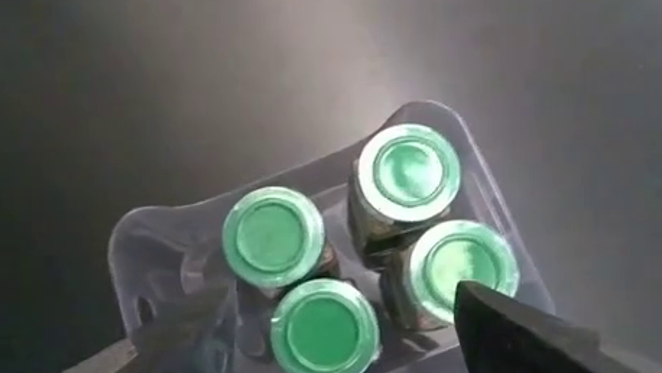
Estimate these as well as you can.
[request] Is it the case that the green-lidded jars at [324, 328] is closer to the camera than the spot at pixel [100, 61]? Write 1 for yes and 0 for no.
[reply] 1
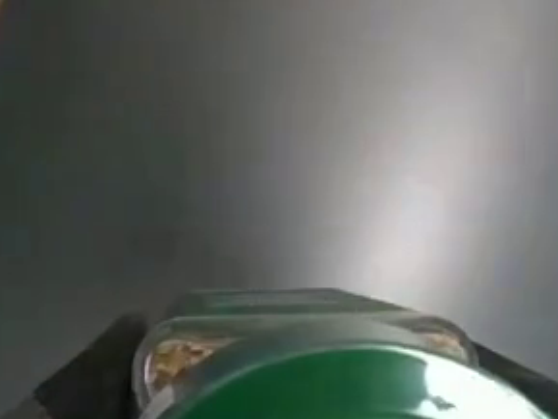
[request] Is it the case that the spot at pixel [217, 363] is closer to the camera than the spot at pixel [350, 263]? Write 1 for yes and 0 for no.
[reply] 1
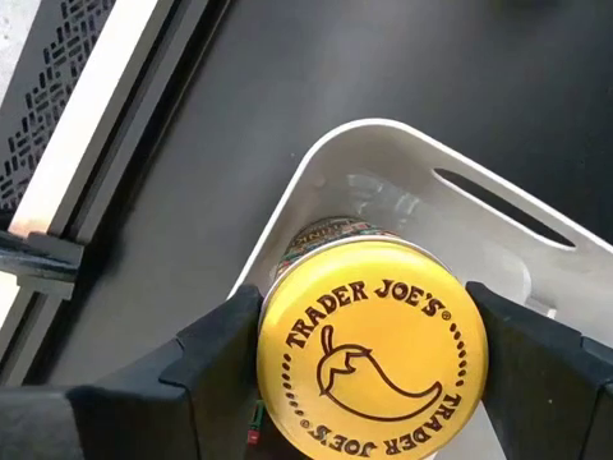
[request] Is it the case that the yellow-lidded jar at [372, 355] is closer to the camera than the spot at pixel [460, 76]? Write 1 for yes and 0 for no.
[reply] 1
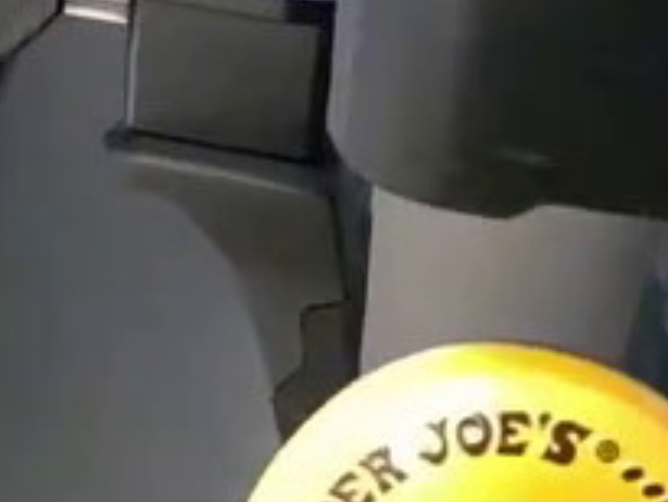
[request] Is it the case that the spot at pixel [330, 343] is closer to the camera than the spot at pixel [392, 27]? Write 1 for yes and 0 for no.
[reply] 0
